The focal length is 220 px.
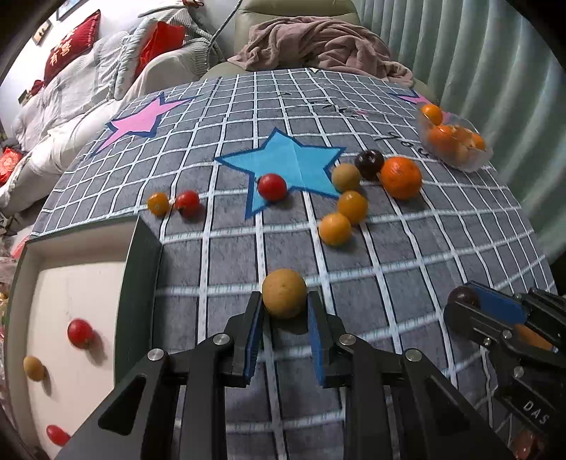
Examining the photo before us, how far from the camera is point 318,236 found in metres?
0.15

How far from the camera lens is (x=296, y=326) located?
12.0 centimetres

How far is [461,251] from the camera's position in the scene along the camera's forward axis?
14.6cm

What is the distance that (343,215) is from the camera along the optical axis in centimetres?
14.3

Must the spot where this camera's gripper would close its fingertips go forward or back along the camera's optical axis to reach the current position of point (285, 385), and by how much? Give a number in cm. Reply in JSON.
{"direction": "back", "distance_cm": 2.9}

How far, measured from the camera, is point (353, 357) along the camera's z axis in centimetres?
6.8

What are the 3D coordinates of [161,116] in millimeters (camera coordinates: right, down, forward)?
(-212, -214, 283)

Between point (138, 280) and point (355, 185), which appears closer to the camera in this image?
point (138, 280)

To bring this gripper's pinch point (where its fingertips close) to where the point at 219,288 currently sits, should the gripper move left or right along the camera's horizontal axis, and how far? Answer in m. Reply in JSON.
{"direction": "left", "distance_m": 0.041}

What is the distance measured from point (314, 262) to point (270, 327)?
51 millimetres

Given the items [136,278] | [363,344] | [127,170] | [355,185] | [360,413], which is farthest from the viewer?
[127,170]

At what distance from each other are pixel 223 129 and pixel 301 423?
29.1cm

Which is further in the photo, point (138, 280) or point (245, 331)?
point (138, 280)

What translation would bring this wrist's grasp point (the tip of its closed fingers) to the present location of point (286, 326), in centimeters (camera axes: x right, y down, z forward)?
(0.1, 1.4, -1.1)

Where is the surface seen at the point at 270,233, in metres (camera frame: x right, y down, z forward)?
(-0.010, -0.006, 0.153)

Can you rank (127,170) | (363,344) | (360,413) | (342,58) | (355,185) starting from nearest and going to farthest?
(360,413)
(363,344)
(355,185)
(127,170)
(342,58)

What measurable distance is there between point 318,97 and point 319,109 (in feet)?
0.18

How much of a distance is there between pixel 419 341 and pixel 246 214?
15.3 cm

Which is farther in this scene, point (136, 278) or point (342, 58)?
point (342, 58)

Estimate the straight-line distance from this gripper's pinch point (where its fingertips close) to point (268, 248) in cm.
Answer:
3.6

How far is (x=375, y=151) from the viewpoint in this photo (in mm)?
175

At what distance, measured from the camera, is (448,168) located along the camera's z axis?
0.21 m

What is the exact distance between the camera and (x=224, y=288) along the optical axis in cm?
13.2

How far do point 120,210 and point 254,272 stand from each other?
15.6 centimetres

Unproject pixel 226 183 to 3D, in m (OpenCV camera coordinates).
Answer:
(-0.052, -0.052, 0.182)

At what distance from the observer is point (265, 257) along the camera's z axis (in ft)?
0.47

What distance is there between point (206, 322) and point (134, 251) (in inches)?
2.47
